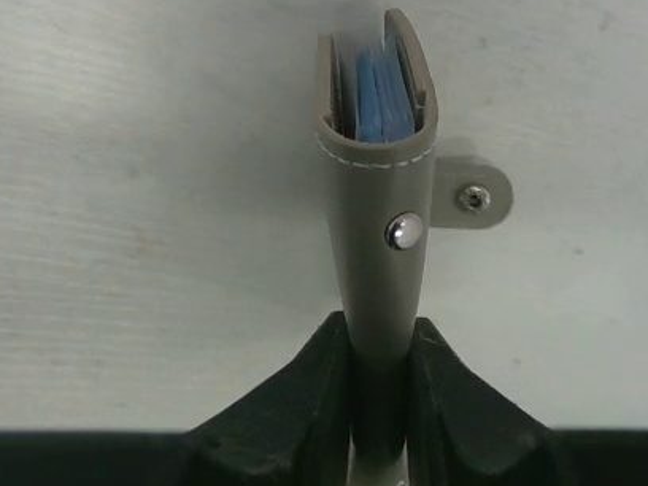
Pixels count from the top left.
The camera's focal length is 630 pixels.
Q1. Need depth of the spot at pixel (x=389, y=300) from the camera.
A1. About 10.9 cm

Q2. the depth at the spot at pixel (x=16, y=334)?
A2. About 19.9 cm

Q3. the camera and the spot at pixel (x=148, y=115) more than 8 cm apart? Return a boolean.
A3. True

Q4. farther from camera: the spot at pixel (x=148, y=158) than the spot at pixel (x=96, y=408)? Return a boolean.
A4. False

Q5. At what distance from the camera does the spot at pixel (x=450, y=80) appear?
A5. About 17.8 cm

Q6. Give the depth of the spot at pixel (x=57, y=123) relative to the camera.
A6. About 16.8 cm

